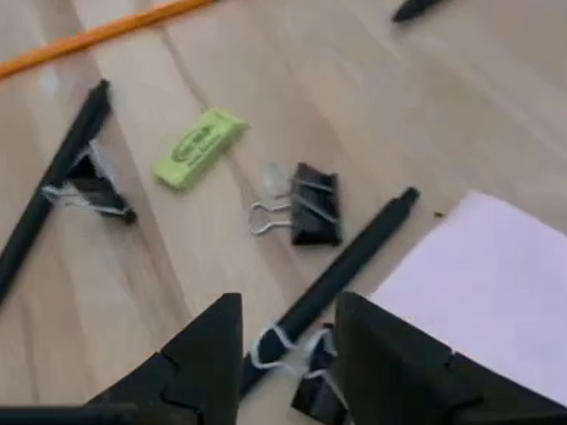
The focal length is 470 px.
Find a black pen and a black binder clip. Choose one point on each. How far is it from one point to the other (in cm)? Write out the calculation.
Black pen: at (96, 108), depth ~ 25.6 cm
Black binder clip: at (315, 222), depth ~ 19.3 cm
Offset across the image ~ 12.7 cm
Depth offset = 25.6 - 19.3 = 6.3 cm
Straight-line distance = sqrt(offset across the image**2 + depth offset**2) = sqrt(12.7**2 + 6.3**2) = 14.2 cm
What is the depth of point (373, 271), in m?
0.19
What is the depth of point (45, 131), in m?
0.26
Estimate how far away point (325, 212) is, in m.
0.20
